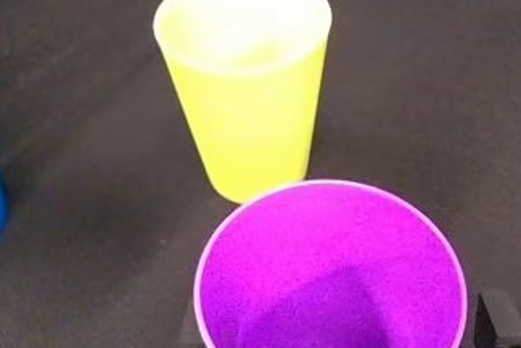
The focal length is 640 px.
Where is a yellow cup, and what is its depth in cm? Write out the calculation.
Pixel: (240, 33)
Endpoints: (182, 104), (325, 50)
Size in the image = sqrt((325 - 182)**2 + (104 - 50)**2) = 153 px
True size ~ 5.6 cm
Depth = focal length * true size / size in the image = 640 * 5.6 / 153 = 23.4 cm
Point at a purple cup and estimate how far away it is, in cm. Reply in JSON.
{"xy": [332, 287], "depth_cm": 18.2}
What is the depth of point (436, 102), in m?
0.316
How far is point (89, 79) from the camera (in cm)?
33.0
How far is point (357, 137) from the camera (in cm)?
29.8
